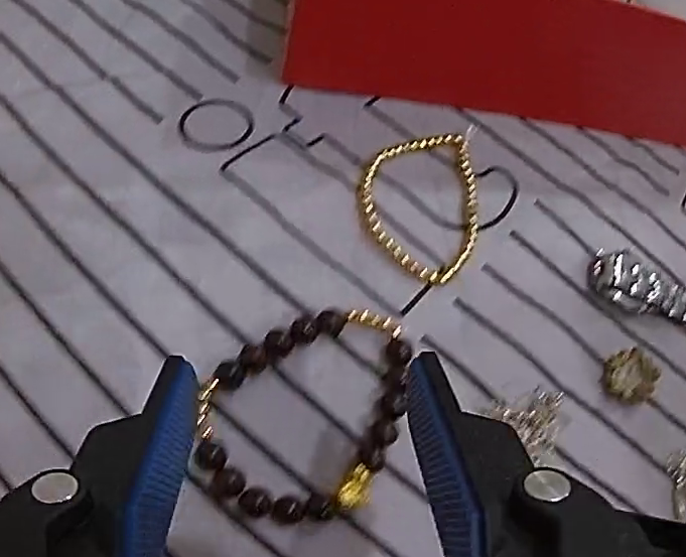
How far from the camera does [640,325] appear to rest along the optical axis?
20.4 centimetres

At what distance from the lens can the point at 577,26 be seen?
0.663 ft

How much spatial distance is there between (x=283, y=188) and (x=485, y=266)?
0.234ft

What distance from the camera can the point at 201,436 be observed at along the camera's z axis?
0.503 ft

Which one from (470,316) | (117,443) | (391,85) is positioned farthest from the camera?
(391,85)

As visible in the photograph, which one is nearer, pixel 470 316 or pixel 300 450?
pixel 300 450

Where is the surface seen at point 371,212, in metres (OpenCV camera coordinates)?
(0.009, -0.022, 0.201)

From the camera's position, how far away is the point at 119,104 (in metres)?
0.205

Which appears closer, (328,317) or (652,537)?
(652,537)

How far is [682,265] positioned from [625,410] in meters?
0.075

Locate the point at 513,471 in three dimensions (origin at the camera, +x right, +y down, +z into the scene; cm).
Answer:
(2.6, 2.9, 8.8)

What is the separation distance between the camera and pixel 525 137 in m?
0.240

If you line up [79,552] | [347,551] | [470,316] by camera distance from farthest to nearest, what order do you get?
[470,316]
[347,551]
[79,552]

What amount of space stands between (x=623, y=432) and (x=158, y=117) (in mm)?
189

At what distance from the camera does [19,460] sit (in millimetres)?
139

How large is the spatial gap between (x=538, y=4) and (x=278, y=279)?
0.130 metres

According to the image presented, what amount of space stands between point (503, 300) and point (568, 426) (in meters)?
0.046

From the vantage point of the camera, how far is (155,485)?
88 millimetres

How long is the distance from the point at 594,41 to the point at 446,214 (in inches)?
3.50

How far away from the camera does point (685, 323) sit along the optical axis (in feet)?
0.684

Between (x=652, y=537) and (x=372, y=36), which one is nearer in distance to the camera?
(x=652, y=537)

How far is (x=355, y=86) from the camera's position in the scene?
22.9 cm

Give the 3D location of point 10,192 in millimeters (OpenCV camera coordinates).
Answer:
(-106, -25, 176)
